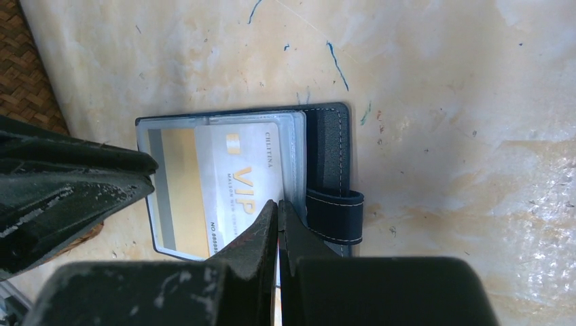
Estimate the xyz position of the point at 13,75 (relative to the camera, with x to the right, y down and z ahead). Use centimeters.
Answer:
(-25.2, -8.2, 26.7)

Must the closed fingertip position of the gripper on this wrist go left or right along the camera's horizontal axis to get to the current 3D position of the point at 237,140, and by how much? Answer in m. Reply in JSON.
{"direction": "left", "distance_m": 0.023}

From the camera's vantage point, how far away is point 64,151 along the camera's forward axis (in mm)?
145

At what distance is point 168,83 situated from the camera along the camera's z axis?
196 millimetres

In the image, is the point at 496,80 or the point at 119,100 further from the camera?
the point at 119,100

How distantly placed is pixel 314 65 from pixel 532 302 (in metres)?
0.131

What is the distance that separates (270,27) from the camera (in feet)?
0.487

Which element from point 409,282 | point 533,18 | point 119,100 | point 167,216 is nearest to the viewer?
point 409,282

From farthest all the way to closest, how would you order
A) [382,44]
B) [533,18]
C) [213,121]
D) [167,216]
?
1. [167,216]
2. [213,121]
3. [382,44]
4. [533,18]

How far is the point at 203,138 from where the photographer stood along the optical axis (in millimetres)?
170

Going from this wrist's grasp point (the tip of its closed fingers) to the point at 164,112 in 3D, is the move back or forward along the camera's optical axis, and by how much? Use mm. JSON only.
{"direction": "forward", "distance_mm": 54}

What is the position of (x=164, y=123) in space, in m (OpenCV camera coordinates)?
(-0.079, -0.026, 0.187)

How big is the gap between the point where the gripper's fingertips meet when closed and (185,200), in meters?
0.074

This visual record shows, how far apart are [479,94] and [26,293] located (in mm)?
639

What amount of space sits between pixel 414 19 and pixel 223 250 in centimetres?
11.1

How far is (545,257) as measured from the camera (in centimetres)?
10.6

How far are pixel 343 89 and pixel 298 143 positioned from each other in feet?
0.105

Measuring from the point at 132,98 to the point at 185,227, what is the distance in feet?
0.355

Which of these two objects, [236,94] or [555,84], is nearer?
[555,84]

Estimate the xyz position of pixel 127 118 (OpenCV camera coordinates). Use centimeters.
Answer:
(-12.6, -3.6, 22.8)

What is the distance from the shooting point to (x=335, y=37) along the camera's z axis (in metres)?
0.132

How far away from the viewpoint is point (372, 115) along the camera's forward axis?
129 millimetres

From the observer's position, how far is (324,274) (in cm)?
3.2

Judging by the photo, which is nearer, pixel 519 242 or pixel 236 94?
pixel 519 242

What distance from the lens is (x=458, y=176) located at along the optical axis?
0.380 feet

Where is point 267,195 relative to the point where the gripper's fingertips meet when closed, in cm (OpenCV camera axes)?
(-0.7, -0.4, 0.5)

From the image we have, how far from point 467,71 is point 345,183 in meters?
0.065
